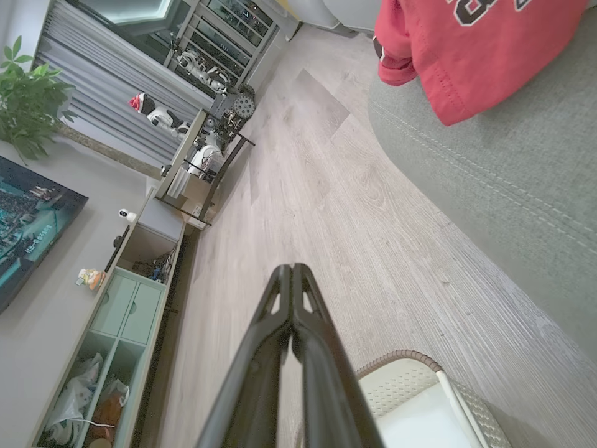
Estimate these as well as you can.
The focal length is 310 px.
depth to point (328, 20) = 157 cm
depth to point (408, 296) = 65 cm
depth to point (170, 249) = 232 cm
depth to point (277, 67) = 305 cm
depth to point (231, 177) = 258 cm
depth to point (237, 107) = 308 cm
